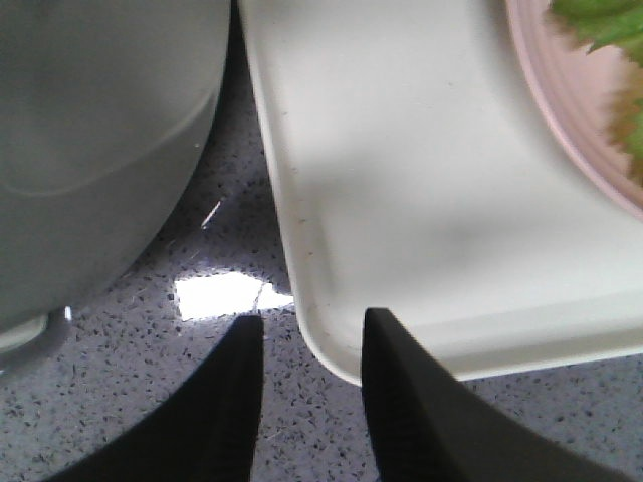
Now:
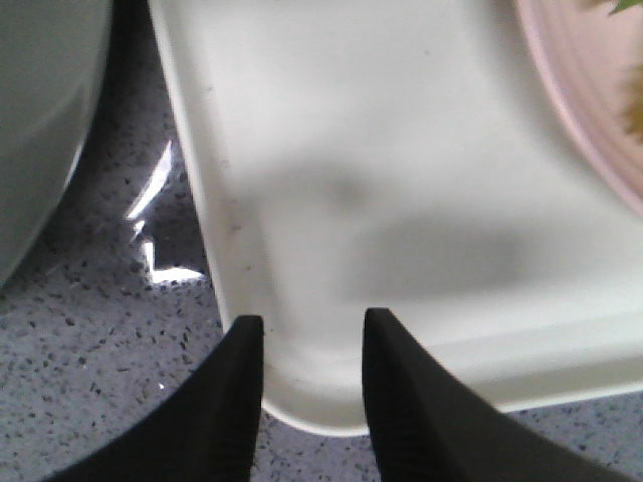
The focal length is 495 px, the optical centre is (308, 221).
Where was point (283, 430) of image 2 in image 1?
[336, 392]
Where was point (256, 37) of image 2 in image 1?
[320, 76]
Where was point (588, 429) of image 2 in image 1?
[593, 397]
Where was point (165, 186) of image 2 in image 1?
[247, 189]
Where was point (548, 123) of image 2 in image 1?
[546, 137]
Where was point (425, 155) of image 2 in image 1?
[450, 163]
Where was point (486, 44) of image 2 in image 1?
[495, 78]
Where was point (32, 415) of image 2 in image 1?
[136, 375]
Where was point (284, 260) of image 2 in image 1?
[339, 247]
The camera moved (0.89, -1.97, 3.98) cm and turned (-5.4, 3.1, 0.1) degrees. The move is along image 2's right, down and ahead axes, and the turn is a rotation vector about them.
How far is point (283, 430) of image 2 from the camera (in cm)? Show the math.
Same point in image 1: (336, 392)
Lens distortion: small
Without the rotation = (336, 392) rotated by (5.4, -3.1, -0.1) degrees = (309, 341)
Disparity in y = 341 - 430 = -89 px
Pixels from centre = 341 - 221 = 120 px
Depth = (focal length * move down - pixels from centre * move ahead) / disparity = (495 * (-1.97) - 120 * 3.98) / (-89) = (-975.15 - 477.6) / (-89) = -1452.75 / (-89) = 16.3 cm
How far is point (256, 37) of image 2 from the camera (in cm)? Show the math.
Same point in image 1: (320, 76)
Lens distortion: small
Without the rotation = (320, 76) rotated by (5.4, -3.1, -0.1) degrees = (293, 24)
Disparity in x = 293 - 256 = 37 px
Pixels from centre = 293 - 308 = -15 px
Depth = (focal length * move right - pixels from centre * move ahead) / disparity = (495 * 0.89 - (-15) * 3.98) / 37 = (440.55 - (-59.7)) / 37 = 500.25 / 37 = 13.5 cm
